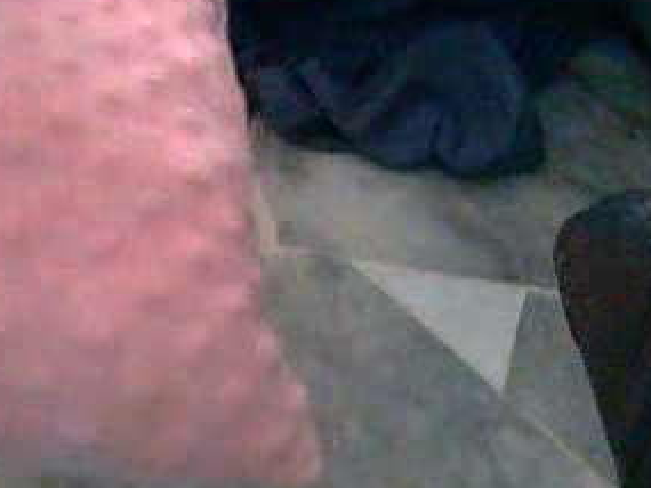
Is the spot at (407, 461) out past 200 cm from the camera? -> no
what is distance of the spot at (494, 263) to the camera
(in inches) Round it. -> 32 in
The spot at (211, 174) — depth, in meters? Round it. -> 0.27 m
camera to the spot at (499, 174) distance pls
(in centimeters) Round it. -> 85 cm
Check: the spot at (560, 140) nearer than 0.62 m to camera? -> no
